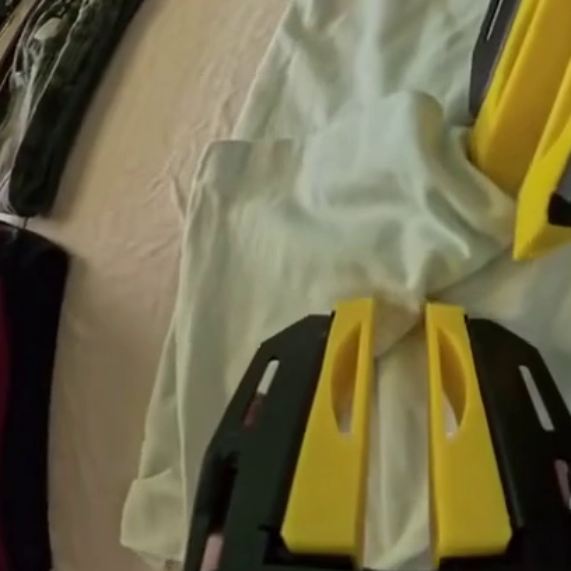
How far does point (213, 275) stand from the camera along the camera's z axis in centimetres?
26.1

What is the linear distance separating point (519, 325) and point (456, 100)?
0.125 meters

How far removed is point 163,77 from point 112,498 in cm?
38.0

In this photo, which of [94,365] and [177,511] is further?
[94,365]

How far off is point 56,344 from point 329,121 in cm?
32.9

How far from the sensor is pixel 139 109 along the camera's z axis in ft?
1.210

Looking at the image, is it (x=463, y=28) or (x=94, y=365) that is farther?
(x=94, y=365)

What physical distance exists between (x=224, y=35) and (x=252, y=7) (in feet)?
0.118

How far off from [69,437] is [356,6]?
1.425 feet

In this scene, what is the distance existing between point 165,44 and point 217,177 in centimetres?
22.9

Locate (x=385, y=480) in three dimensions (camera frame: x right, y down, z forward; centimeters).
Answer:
(4.7, 9.9, 18.0)

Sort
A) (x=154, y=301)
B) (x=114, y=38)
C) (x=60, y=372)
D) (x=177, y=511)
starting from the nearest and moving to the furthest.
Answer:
(x=177, y=511) < (x=154, y=301) < (x=60, y=372) < (x=114, y=38)

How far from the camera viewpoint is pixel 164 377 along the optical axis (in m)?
0.260

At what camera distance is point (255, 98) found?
10.82 inches

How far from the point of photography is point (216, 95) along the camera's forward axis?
1.014 ft

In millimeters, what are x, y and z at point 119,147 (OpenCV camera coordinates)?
(-168, -133, 371)

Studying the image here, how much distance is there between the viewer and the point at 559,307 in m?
0.148

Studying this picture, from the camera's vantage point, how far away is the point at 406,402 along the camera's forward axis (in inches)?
7.06

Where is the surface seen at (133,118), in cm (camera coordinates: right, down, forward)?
(-15.7, -16.2, 37.0)

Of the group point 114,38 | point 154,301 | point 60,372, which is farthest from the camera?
point 114,38

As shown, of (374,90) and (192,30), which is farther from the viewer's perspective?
(192,30)

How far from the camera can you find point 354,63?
0.770ft

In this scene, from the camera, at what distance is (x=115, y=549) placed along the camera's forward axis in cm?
29.2
